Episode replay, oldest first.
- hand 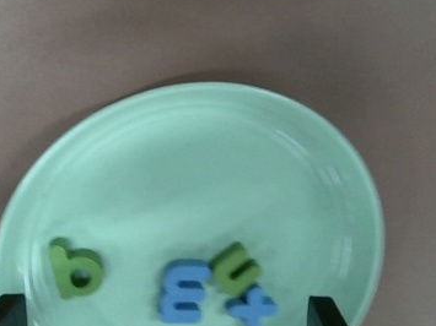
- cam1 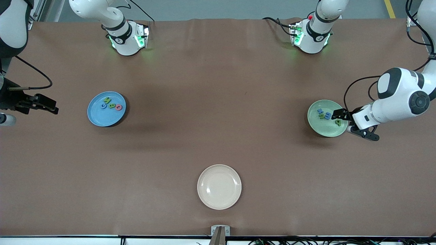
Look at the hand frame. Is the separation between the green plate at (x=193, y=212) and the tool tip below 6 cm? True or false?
False
